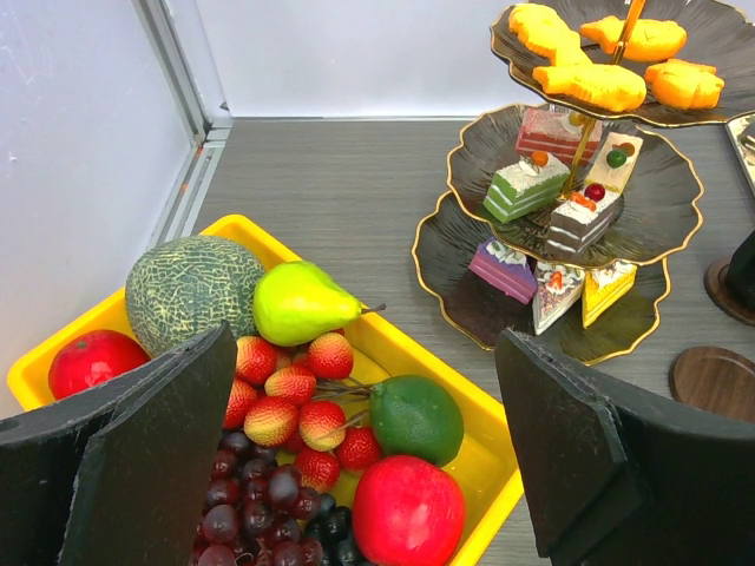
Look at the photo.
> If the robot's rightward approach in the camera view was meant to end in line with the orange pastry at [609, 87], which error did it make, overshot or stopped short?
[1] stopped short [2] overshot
[1]
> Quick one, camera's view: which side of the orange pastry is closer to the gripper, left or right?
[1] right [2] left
[2]
